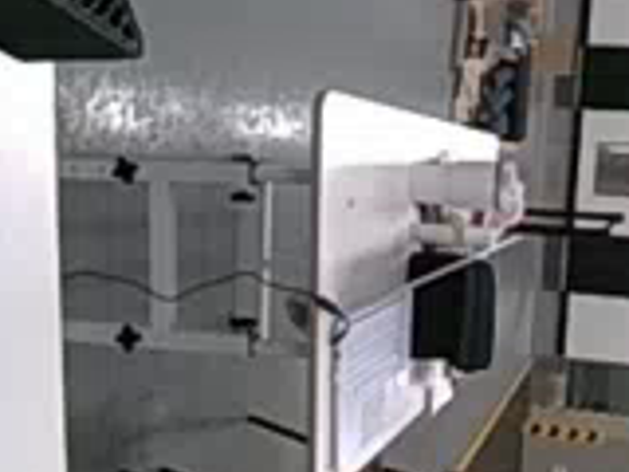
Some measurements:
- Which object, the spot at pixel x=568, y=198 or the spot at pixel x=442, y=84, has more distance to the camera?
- The spot at pixel x=568, y=198.
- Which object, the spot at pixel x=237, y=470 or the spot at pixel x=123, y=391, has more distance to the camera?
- The spot at pixel x=237, y=470.
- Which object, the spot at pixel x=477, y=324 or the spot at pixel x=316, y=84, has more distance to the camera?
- The spot at pixel x=316, y=84.
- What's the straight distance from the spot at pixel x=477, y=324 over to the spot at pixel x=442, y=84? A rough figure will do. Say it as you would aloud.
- Eleven feet.
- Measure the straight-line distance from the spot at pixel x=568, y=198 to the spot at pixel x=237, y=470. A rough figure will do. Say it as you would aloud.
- Twenty-six feet.
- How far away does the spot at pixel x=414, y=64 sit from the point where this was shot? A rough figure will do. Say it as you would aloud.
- Fourteen feet.
